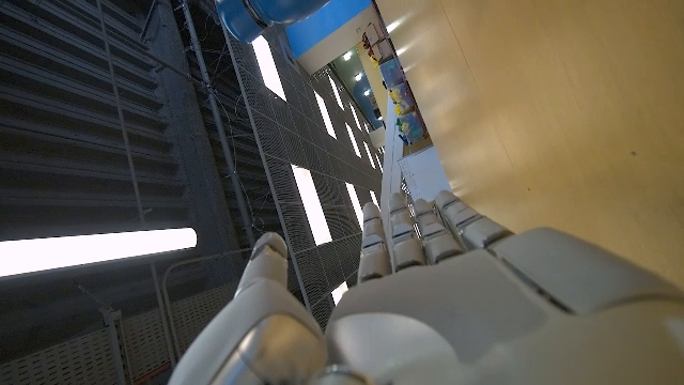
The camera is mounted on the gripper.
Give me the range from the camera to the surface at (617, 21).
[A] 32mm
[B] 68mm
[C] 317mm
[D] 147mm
D
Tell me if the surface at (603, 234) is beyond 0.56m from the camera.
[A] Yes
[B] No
B
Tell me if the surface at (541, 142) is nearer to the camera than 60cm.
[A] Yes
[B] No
A
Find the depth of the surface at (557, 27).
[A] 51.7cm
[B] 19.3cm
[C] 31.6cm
B
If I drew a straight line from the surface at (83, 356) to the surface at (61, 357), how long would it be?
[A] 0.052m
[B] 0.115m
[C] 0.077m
C
